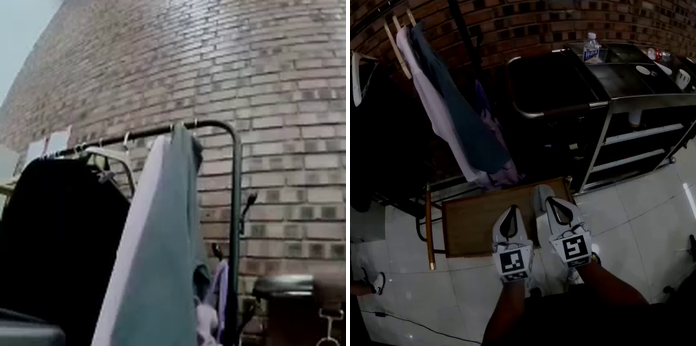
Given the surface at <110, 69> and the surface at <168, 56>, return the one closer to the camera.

surface at <168, 56>

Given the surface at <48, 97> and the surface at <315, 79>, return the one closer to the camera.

surface at <315, 79>

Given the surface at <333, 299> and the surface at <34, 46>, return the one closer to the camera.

surface at <333, 299>

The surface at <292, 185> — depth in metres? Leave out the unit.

0.77

